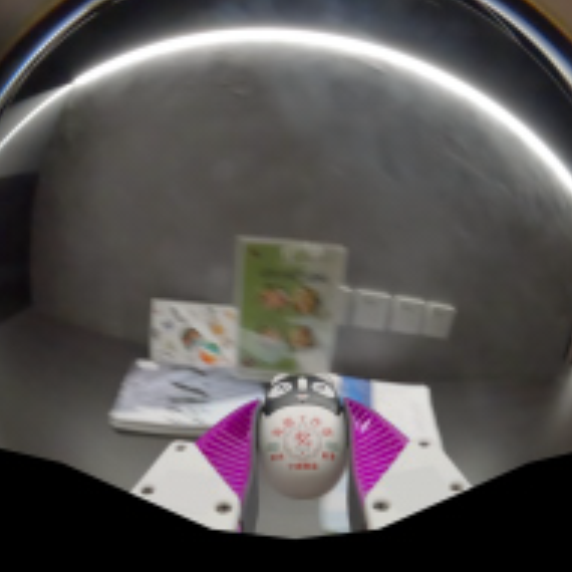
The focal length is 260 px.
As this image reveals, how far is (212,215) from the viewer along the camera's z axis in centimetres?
59.0

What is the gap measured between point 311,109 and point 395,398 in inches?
28.06

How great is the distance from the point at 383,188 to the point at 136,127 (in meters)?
0.687

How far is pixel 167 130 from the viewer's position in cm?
54.9

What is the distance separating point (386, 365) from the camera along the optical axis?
0.650 meters

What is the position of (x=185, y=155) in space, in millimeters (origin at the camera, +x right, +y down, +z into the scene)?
(-252, -328, 563)

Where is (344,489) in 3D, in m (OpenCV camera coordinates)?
(0.085, 0.300, 0.296)

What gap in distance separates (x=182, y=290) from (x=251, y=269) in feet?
0.697

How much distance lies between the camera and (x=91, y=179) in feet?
1.873

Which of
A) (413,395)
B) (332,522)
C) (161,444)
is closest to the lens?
(332,522)

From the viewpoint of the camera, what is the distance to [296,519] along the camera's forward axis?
0.786 ft

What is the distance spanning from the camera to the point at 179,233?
59.9 centimetres

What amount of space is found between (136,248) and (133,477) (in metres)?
0.542

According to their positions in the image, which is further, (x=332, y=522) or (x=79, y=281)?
(x=79, y=281)

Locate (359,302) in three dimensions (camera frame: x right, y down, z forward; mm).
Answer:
(177, 39, 617)

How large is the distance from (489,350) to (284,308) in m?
0.681

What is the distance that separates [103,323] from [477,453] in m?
1.017

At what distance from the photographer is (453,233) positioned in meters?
0.581

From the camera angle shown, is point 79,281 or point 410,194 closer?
point 410,194

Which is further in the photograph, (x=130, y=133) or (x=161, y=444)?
(x=130, y=133)

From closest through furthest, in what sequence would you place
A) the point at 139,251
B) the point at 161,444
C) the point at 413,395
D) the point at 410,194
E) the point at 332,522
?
the point at 332,522
the point at 161,444
the point at 413,395
the point at 410,194
the point at 139,251

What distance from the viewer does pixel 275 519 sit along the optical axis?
0.237 m

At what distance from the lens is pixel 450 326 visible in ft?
2.043
